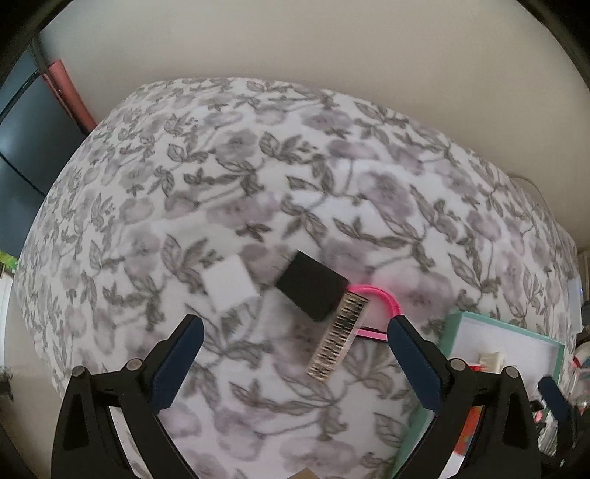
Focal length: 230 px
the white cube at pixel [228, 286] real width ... 4 cm
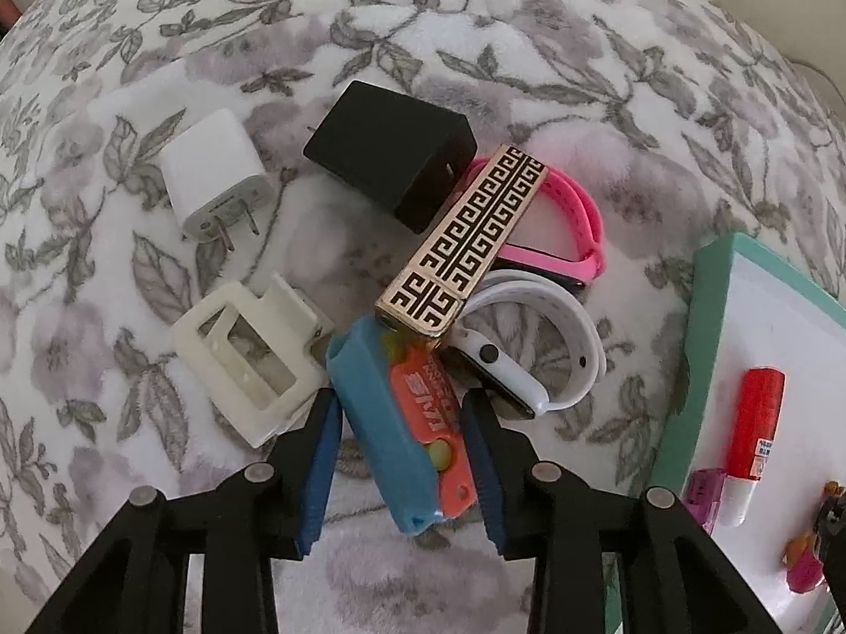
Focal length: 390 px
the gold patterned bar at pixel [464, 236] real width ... 2 cm
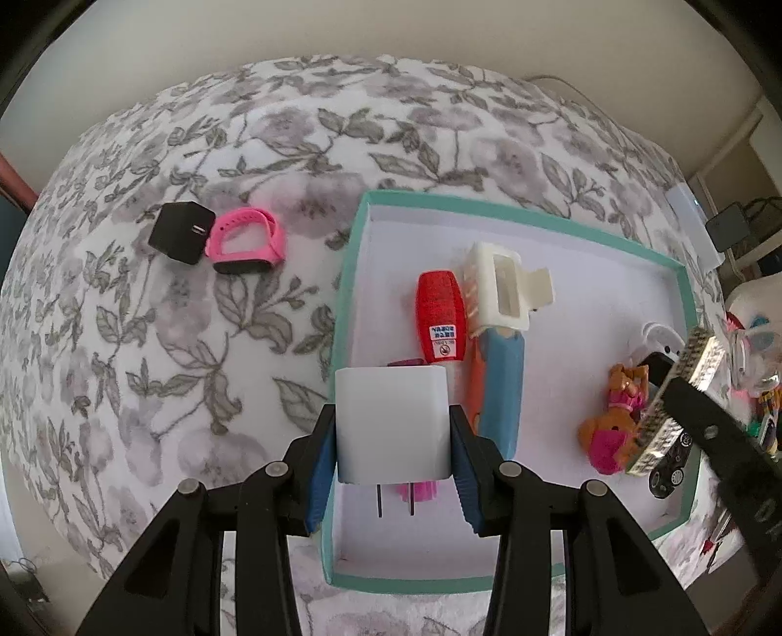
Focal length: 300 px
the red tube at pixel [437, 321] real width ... 3 cm
